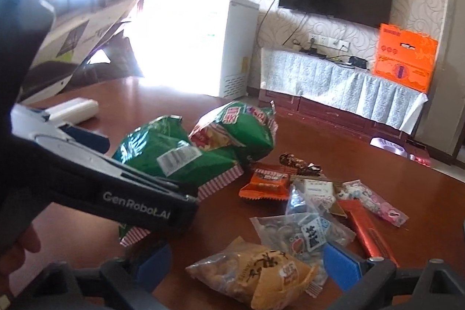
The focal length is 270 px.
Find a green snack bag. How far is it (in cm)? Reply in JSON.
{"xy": [240, 127], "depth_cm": 30.7}
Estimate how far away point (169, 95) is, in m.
0.644
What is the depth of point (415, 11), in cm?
159.1
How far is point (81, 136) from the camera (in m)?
0.215
